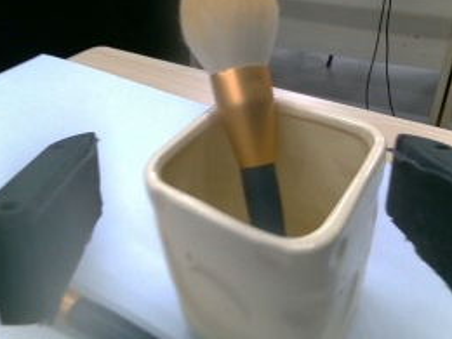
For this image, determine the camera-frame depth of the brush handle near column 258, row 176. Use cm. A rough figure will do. 17 centimetres.
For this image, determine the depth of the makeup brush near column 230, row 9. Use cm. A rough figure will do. 16 centimetres.
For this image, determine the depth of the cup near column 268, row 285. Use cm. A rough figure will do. 13 centimetres.
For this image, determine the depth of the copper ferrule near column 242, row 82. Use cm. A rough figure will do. 17 centimetres.
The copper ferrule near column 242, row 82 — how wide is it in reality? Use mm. 24 millimetres.
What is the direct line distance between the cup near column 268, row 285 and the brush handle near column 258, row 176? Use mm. 55 millimetres.
